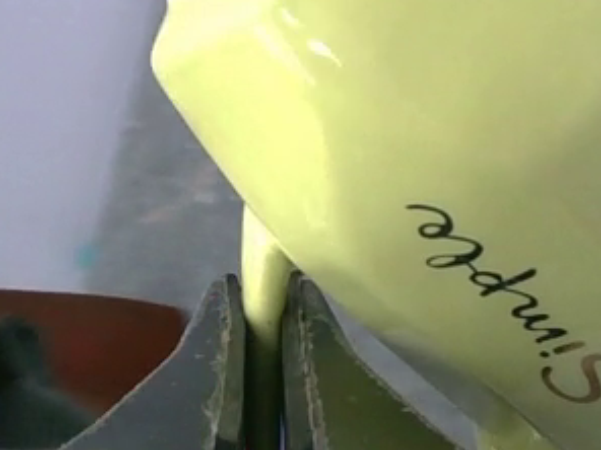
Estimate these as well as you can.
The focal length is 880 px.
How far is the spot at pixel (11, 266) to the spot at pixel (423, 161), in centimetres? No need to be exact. Approx. 81 centimetres
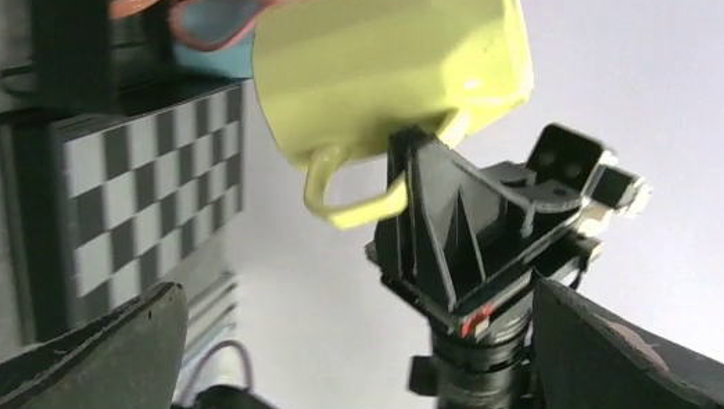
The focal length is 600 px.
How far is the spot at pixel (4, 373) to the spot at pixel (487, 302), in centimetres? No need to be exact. Approx. 21 centimetres
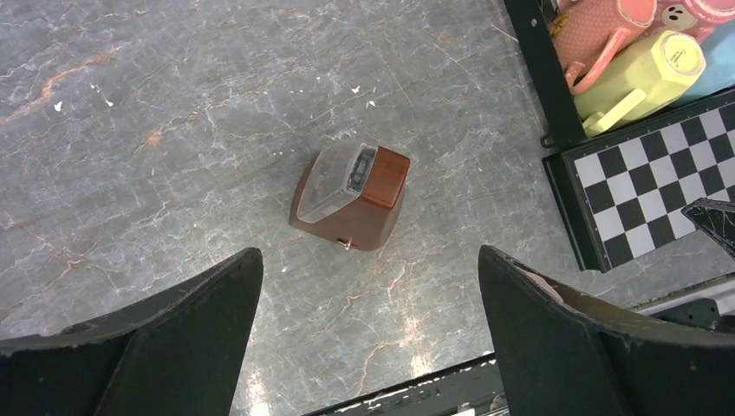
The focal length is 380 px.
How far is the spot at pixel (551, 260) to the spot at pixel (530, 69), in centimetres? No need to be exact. Approx. 25 centimetres
